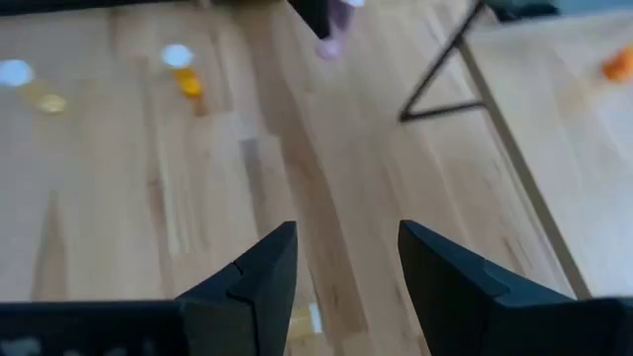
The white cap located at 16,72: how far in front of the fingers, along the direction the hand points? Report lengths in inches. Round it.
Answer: Around 9 in
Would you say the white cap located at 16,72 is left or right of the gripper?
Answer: Left
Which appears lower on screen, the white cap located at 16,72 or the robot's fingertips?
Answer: The robot's fingertips
